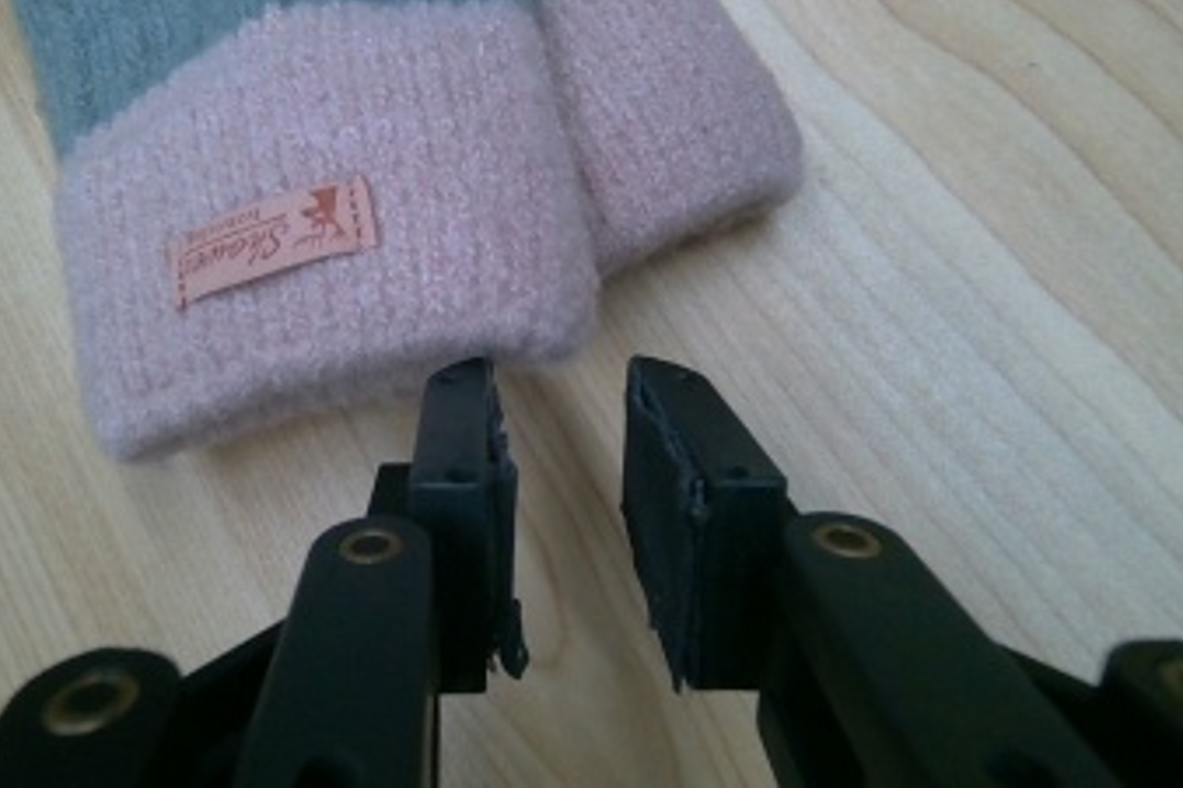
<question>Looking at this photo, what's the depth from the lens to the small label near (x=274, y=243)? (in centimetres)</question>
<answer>About 11.7 centimetres</answer>
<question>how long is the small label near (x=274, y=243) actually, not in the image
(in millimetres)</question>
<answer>About 33 millimetres</answer>
